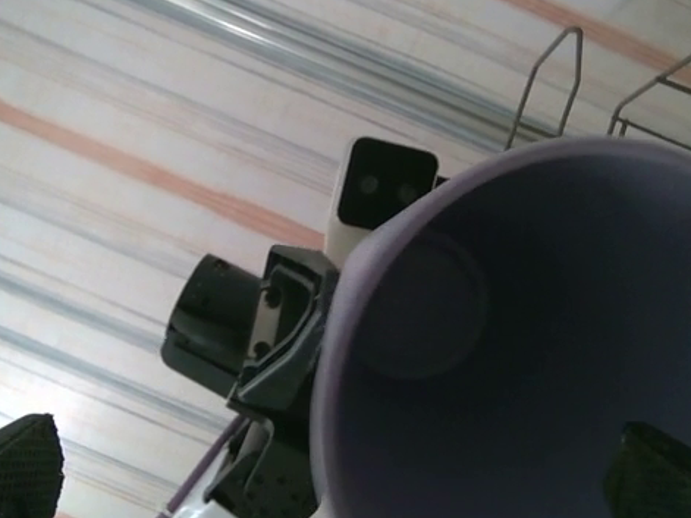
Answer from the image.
The spot at pixel [591, 30] and the spot at pixel [191, 128] differ in depth, and the closer of them is the spot at pixel [591, 30].
The spot at pixel [637, 517] and the spot at pixel [346, 25] differ in depth, and the closer of them is the spot at pixel [637, 517].
The distance from the camera to the spot at pixel [96, 144] is 0.82 metres.
The actual distance between the spot at pixel [16, 352] and the spot at pixel [191, 128] is close to 0.41 metres.
Seen from the camera, the spot at pixel [141, 132] lies at a depth of 0.82 metres.
